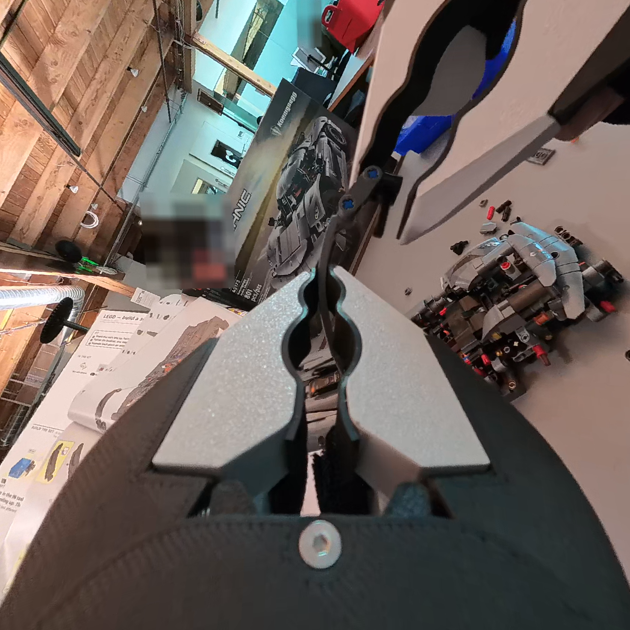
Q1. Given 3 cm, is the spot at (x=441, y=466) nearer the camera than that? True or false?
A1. false

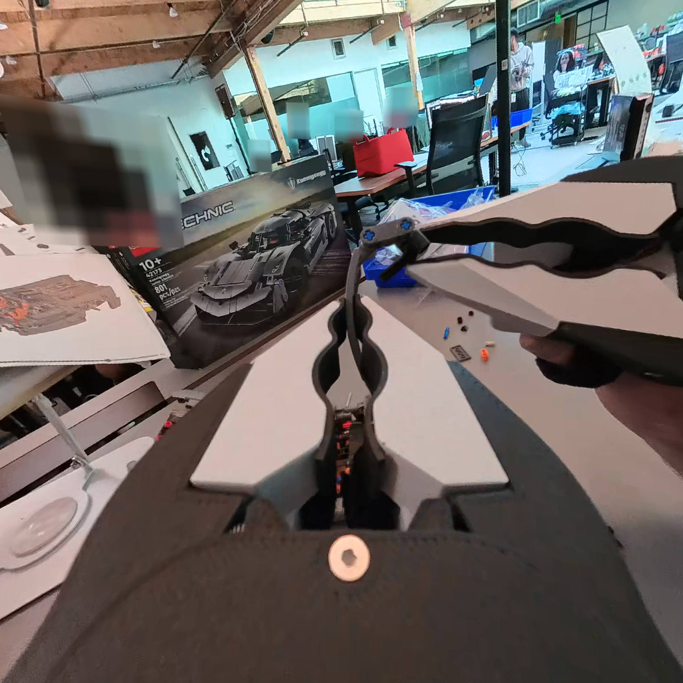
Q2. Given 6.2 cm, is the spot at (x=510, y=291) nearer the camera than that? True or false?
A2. false

